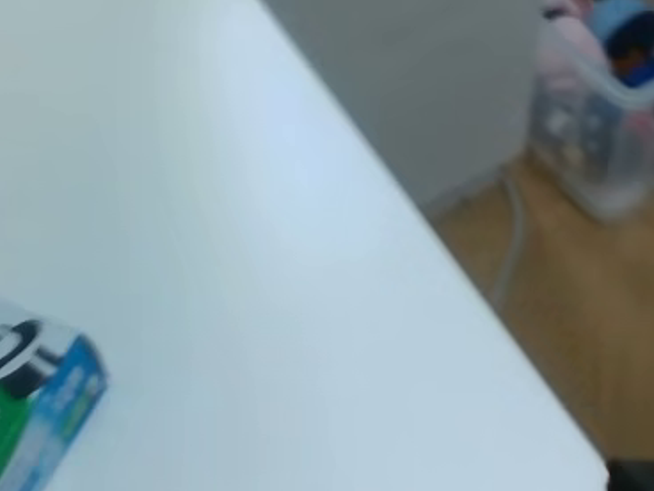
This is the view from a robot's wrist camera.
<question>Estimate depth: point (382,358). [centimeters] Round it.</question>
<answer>Around 48 centimeters.</answer>
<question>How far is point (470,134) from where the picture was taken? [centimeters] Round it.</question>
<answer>It's roughly 138 centimeters from the lens.</answer>
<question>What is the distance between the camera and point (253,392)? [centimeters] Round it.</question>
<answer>About 47 centimeters from the camera.</answer>
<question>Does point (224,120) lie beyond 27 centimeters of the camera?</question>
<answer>yep</answer>
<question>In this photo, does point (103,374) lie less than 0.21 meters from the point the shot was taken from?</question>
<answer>nope</answer>
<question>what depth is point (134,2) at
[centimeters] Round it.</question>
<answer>63 centimeters.</answer>
